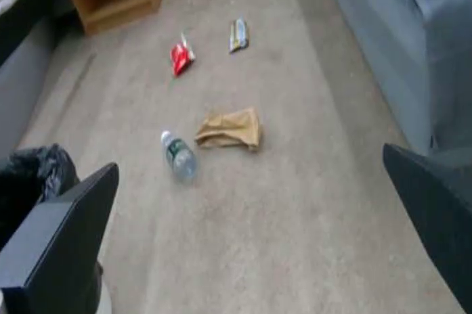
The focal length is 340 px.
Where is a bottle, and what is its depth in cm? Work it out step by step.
Position in the image: (181, 158)
Edge pixels: (167, 161), (190, 149)
Apparent size = sqrt((190 - 167)^2 + (161 - 149)^2) = 26 px
Actual size ≈ 6.1 cm
Distance = focal length * actual size / apparent size = 340 * 6.1 / 26 = 79.8 cm
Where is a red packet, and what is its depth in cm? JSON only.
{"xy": [181, 53], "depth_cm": 122.7}
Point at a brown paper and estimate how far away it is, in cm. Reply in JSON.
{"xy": [238, 128], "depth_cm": 85.9}
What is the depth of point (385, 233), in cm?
60.9
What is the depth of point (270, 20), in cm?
130.3
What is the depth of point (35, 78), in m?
1.469
